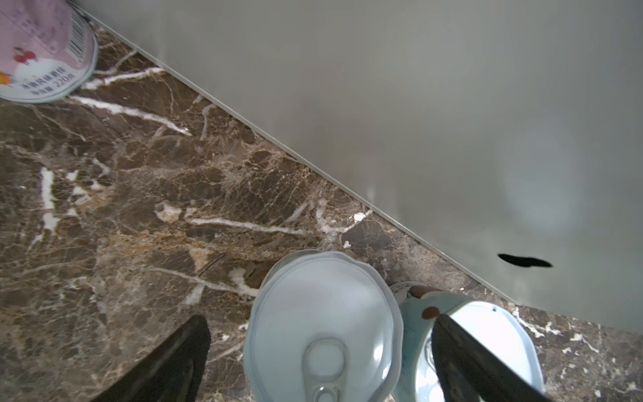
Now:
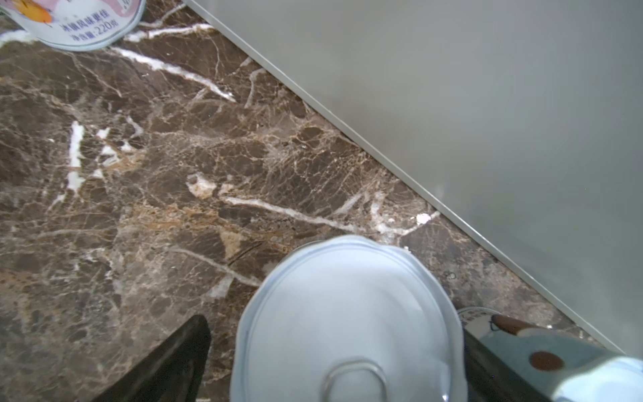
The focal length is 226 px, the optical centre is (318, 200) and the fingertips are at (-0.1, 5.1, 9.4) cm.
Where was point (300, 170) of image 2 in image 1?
[254, 189]
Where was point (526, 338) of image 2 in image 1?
[425, 299]
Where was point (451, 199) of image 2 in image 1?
[383, 202]
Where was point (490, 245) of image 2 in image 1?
[413, 233]
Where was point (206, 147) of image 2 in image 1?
[169, 178]
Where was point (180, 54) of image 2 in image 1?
[136, 97]
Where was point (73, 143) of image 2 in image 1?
[44, 187]
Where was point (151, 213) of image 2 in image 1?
[126, 241]
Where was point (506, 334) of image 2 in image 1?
[414, 299]
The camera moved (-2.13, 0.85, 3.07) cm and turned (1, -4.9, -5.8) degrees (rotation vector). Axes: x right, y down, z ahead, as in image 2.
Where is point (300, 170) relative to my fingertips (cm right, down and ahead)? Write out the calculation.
In image 1: (254, 189)
Lens distortion: small
Without the rotation = (254, 189) rotated by (-1, 4.9, 5.8) degrees = (276, 188)
Disparity in x = 276 - 300 = -24 px
Pixels from centre = 276 - 318 = -42 px
Depth = (focal length · move right - pixels from centre · move ahead) / disparity = (226 · (-2.13) - (-42) · 3.07) / (-24) = (-481.38 - (-128.94)) / (-24) = -352.44 / (-24) = 14.7 cm
Right of the camera ≈ -1.2 cm
Down from the camera ≈ -1.8 cm
Offset = (right, down, depth) - fingertips = (-1.2, -1.8, 14.7) - (-0.1, 5.1, 9.4) = (-1.1, -6.9, 5.3) cm
Between the fingers? no
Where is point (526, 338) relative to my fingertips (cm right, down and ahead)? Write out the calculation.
In image 1: (425, 299)
Lens distortion: small
Without the rotation = (425, 299) rotated by (-1, 4.9, 5.8) degrees = (439, 320)
Disparity in x = 439 - 526 = -87 px
Pixels from centre = 439 - 318 = 121 px
Depth = (focal length · move right - pixels from centre · move ahead) / disparity = (226 · (-2.13) - 121 · 3.07) / (-87) = (-481.38 - 371.47) / (-87) = -852.85 / (-87) = 9.8 cm
Right of the camera ≈ 9.1 cm
Down from the camera ≈ 5.6 cm
Offset = (right, down, depth) - fingertips = (9.1, 5.6, 9.8) - (-0.1, 5.1, 9.4) = (9.2, 0.5, 0.4) cm
Between the fingers? no
